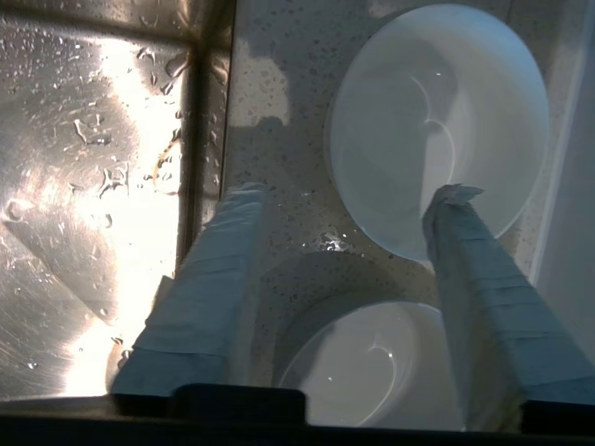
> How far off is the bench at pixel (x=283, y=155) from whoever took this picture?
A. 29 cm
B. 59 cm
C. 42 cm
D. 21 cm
D
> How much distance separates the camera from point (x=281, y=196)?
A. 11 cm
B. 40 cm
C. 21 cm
C
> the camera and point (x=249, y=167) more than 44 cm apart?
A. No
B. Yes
A
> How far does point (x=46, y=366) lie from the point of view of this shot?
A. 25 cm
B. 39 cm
B
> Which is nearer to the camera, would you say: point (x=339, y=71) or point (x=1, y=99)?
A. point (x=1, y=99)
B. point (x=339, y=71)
B
